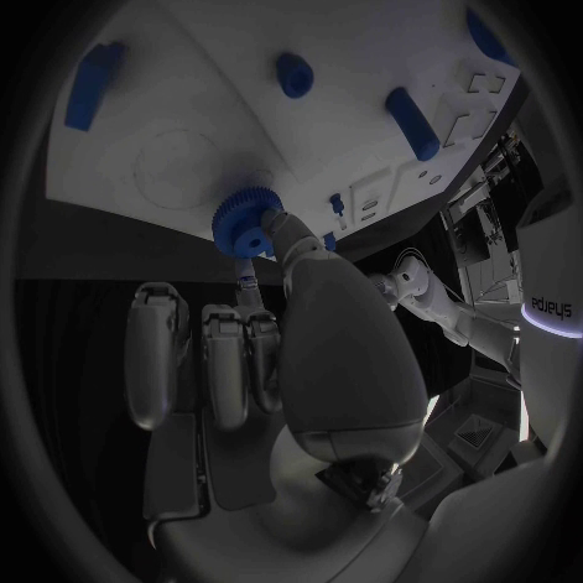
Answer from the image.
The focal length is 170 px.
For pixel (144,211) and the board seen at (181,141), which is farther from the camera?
pixel (144,211)
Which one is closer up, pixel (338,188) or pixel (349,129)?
pixel (349,129)
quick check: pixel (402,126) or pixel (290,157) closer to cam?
pixel (402,126)
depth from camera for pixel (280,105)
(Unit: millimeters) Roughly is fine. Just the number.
62
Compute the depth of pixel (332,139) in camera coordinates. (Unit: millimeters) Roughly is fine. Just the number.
93
